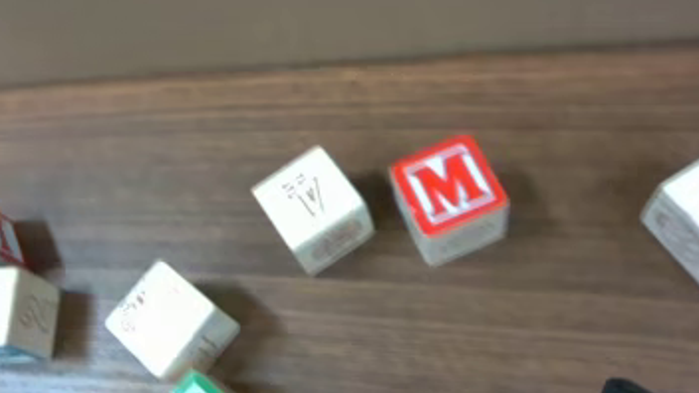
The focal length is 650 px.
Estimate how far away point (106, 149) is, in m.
0.300
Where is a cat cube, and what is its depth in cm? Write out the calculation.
Pixel: (165, 322)
Edge pixels: (129, 292), (212, 363)
Size in pixels = √((212 − 129)² + (363 − 292)²) = 109 px
Physical size ≈ 4.0 cm
Distance from the camera = focal length × physical size ÷ size in pixels = 650 × 4.0 ÷ 109 = 23.9 cm
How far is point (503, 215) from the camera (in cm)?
22.0
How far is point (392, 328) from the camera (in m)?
0.233
